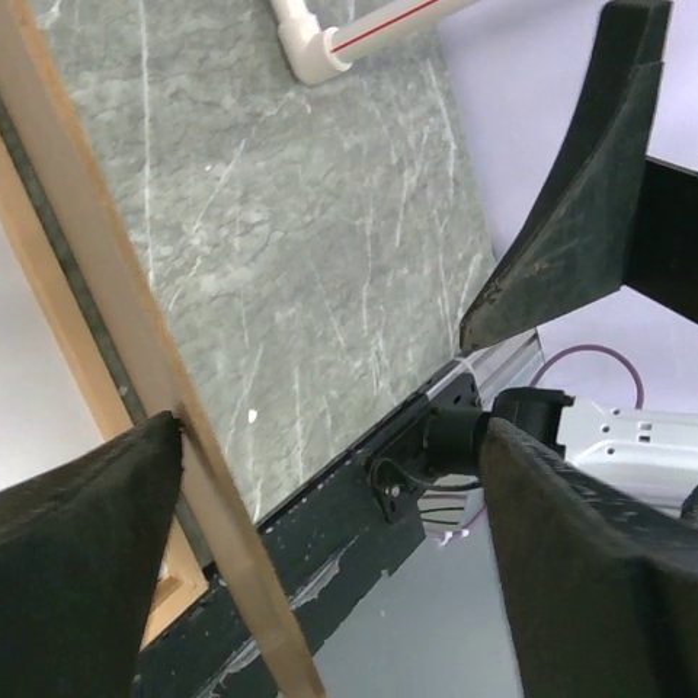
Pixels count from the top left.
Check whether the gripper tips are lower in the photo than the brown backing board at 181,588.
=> no
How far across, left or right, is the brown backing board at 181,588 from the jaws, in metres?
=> left: 0.105 m
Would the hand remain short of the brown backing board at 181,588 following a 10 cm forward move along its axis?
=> no
